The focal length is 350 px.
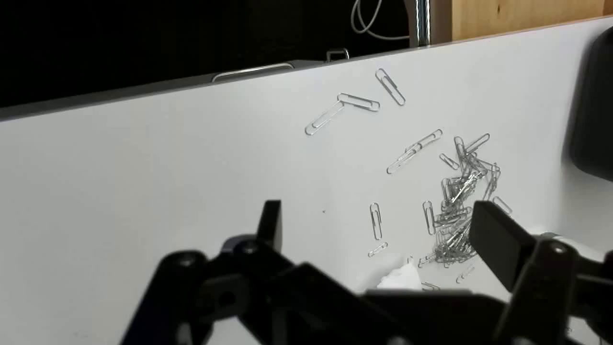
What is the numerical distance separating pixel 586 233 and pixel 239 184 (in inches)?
19.90

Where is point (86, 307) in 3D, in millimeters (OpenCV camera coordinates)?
(-207, 125, 328)

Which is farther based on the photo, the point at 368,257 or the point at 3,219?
the point at 368,257

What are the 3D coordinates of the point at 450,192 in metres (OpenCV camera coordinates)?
(0.162, 0.021, 0.402)

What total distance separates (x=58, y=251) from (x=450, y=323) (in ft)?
1.109

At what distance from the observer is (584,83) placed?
0.423m

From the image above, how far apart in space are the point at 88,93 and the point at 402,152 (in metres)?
1.065

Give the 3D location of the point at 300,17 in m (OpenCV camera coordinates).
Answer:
(-0.029, -0.535, 1.196)

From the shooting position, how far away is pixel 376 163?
36.4 cm

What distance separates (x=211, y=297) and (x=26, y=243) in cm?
28.2

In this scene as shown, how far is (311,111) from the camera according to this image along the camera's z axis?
32.8 cm

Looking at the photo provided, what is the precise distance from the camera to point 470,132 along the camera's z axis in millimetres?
388

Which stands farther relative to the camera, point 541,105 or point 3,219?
point 541,105

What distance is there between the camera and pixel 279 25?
1.183 meters

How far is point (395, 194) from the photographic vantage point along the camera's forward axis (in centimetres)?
38.1

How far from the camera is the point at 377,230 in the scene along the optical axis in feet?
1.274

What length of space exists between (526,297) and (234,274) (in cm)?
8.0

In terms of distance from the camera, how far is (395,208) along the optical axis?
0.387 meters

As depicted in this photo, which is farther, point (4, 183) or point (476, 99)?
point (476, 99)

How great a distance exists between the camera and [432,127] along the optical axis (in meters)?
0.371

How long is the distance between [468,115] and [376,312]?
0.354 metres
